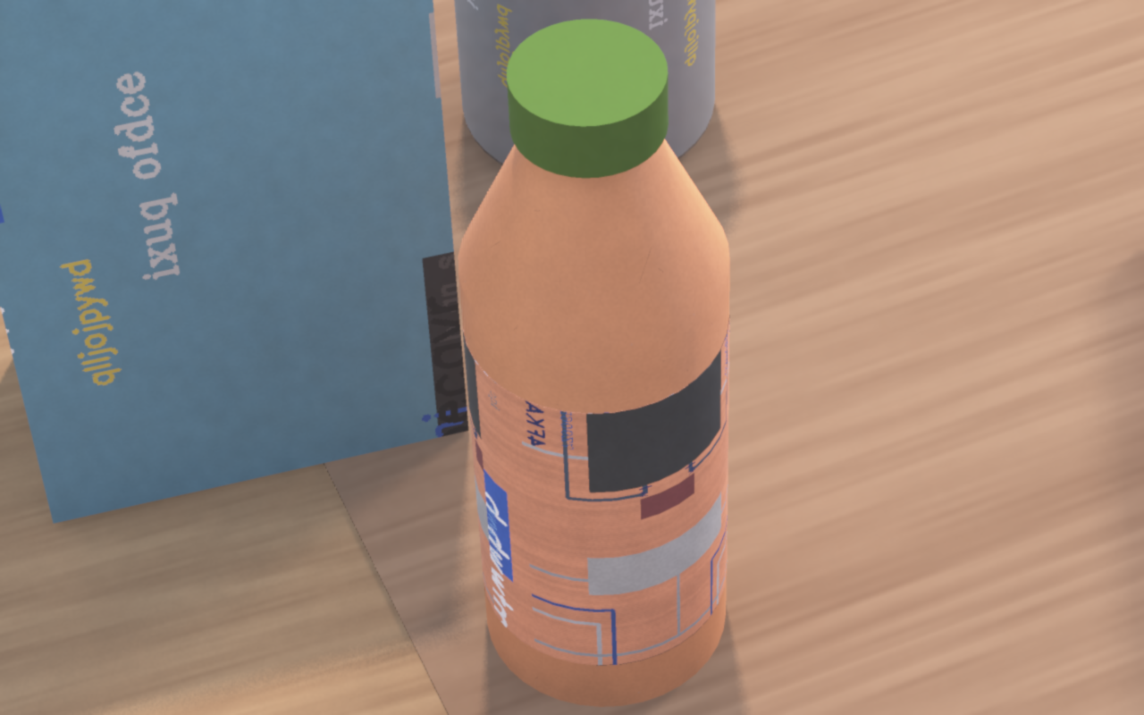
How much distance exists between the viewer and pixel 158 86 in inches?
23.96

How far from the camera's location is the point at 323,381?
0.68 meters

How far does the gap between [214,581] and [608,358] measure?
14.9 cm

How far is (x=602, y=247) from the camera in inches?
22.14

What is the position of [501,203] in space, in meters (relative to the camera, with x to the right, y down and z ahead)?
(-0.013, -0.030, 0.571)

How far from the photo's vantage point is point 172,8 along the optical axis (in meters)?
0.59

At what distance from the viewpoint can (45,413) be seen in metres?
0.67

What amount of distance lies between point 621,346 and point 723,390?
0.04m

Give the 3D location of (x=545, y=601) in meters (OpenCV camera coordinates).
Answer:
(-0.006, 0.052, 0.631)

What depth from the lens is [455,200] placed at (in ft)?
2.51

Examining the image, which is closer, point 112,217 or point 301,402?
point 112,217

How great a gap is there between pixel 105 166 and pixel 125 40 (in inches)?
1.31

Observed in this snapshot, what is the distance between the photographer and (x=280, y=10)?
60.3 cm

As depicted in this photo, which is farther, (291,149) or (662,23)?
(662,23)

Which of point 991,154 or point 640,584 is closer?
point 640,584

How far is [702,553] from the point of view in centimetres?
63.1

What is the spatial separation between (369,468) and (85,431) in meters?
0.07

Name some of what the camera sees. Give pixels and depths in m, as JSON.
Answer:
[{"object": "bottle", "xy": [598, 378], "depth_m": 0.576}]
